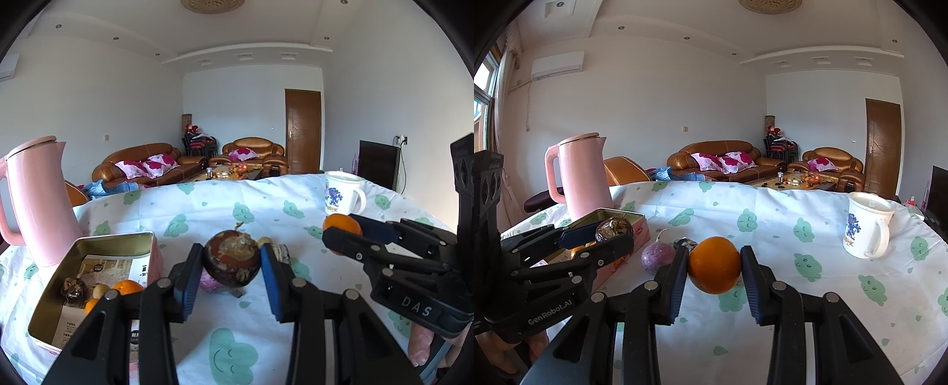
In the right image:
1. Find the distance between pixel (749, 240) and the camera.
0.321 m
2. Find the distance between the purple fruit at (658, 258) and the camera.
0.216 m
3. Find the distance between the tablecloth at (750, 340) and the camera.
0.140 m
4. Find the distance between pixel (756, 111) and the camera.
3.934 m
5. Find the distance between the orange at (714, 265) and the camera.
0.103 m
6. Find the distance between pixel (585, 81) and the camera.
1.605 m
